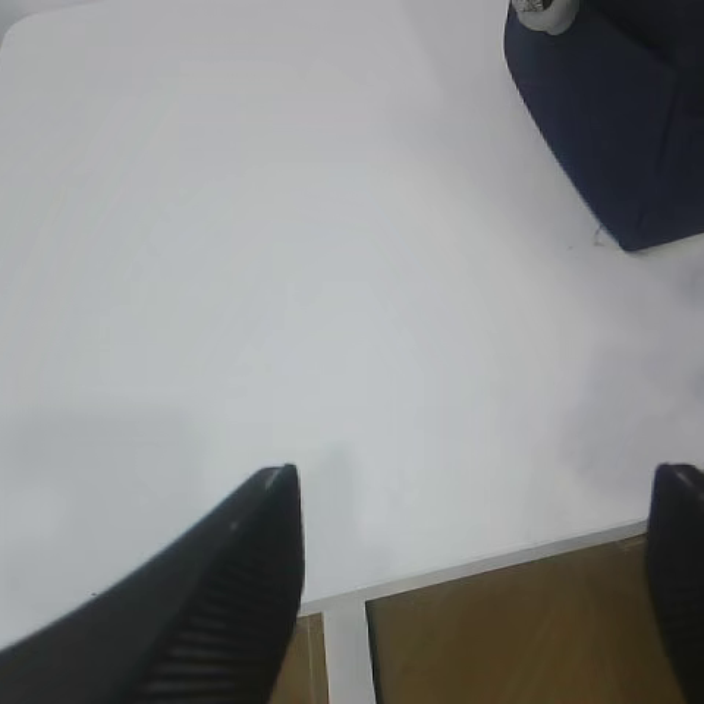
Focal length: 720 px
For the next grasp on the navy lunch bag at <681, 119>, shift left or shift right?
right
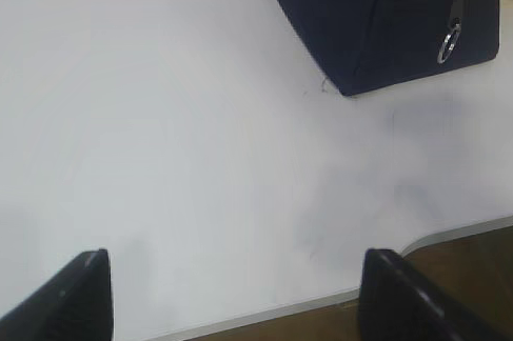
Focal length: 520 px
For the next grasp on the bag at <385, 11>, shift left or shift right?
right
